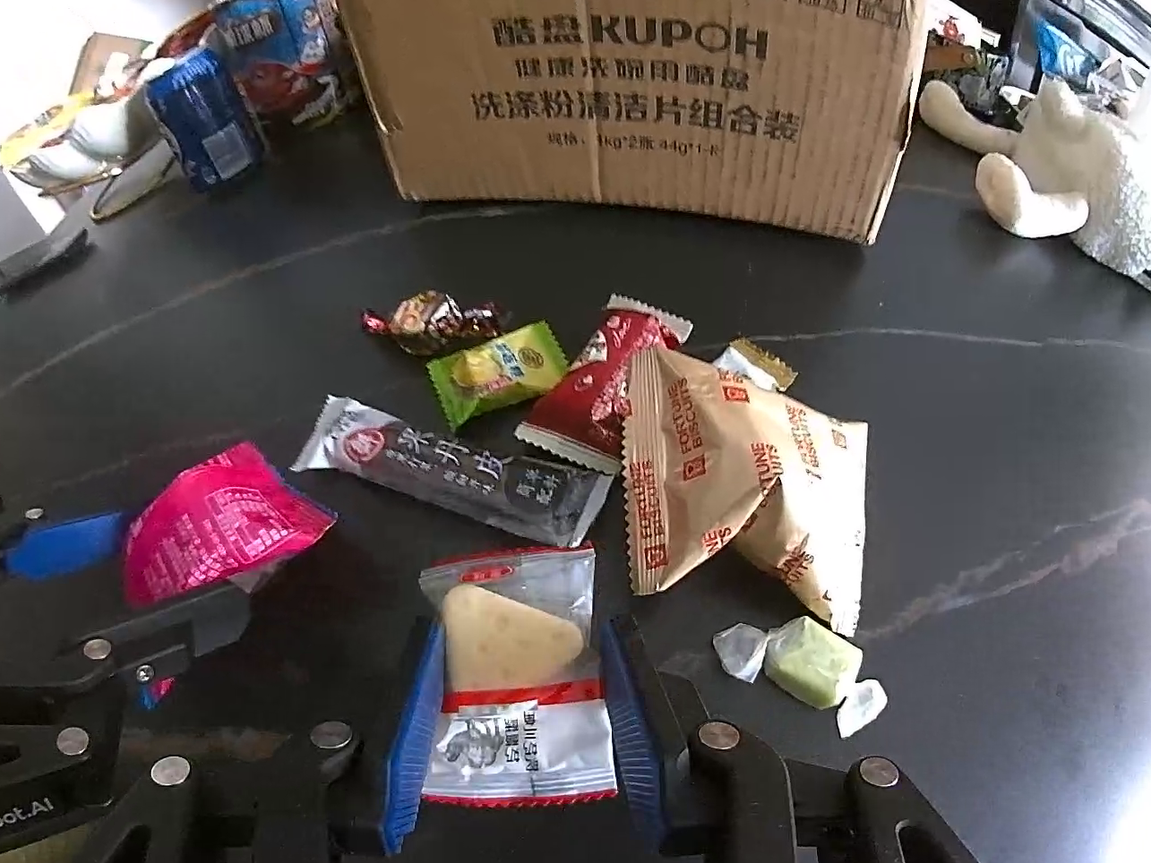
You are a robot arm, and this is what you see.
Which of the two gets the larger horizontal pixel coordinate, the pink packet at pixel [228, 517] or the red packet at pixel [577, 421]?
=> The red packet
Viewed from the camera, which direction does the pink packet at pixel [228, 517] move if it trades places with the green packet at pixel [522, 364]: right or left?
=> Right
